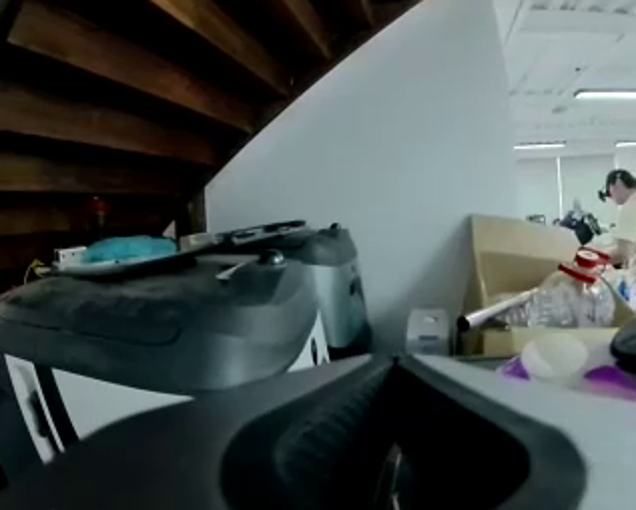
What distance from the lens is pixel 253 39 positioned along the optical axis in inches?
42.23

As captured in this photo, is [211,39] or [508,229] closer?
[211,39]

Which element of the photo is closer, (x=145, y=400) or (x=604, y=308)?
(x=145, y=400)

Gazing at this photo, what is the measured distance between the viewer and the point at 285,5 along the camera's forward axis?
2.868ft

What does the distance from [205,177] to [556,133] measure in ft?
15.27

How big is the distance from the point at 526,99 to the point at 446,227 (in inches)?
121.71

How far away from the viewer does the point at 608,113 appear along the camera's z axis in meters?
2.72

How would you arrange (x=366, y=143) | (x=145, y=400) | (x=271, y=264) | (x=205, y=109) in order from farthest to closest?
(x=366, y=143) > (x=205, y=109) > (x=271, y=264) > (x=145, y=400)

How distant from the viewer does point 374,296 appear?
151.8 centimetres

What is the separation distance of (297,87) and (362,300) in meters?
1.08

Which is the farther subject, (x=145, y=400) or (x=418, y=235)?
(x=418, y=235)

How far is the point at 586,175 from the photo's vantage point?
3.70m

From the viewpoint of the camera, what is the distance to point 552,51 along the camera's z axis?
1808 mm

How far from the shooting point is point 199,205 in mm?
1845

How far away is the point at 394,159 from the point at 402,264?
1.693ft

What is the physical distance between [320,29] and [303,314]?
1241 millimetres

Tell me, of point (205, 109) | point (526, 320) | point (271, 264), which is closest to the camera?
point (271, 264)

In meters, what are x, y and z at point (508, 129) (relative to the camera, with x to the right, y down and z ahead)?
(0.908, -0.600, 1.184)

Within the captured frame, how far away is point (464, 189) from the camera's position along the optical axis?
1.30 metres

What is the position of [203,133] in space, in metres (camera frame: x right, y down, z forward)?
(-0.605, -0.597, 1.480)

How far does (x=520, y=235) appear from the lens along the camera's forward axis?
1165mm

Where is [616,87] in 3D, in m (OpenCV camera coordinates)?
(3.426, -1.898, 2.080)

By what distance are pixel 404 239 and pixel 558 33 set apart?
1.94 m
